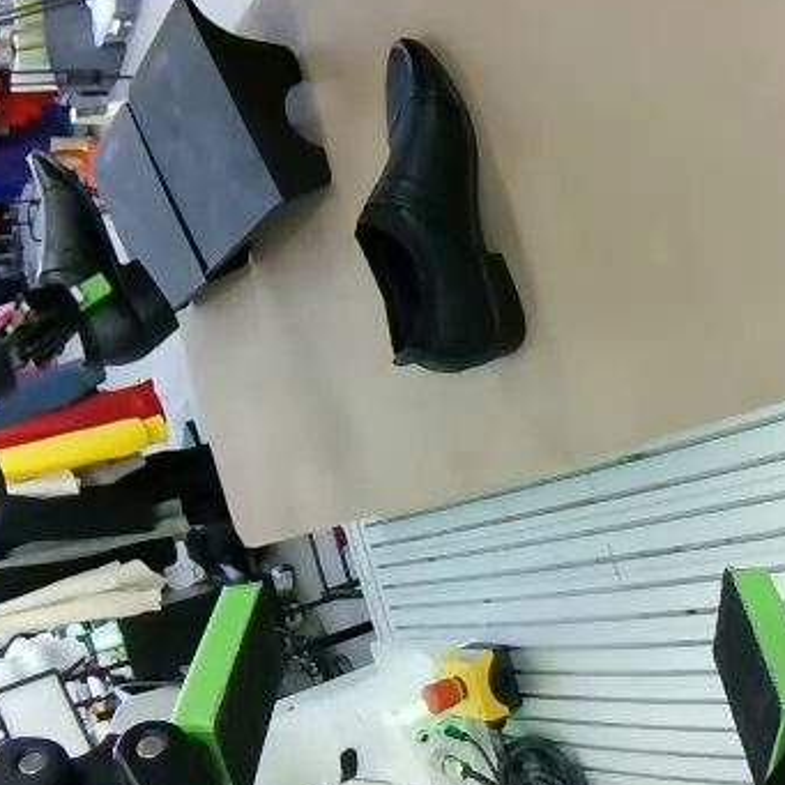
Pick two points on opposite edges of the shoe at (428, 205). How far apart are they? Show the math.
Physical span ≈ 9.5 cm
Edge pixels: (358, 225), (478, 192)
Apparent span = √((478 − 358)² + (225 − 192)²) = 124 px
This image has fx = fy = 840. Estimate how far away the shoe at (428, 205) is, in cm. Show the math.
Depth = focal length × physical span ÷ apparent span = 840 × 9.5 ÷ 124 = 64.4 cm
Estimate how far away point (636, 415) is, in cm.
56.7
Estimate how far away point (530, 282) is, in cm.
62.4
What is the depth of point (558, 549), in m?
0.86
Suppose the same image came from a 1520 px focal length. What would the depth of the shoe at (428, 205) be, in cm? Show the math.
Depth = focal length × physical span ÷ apparent span = 1520 × 9.5 ÷ 124 = 116.5 cm
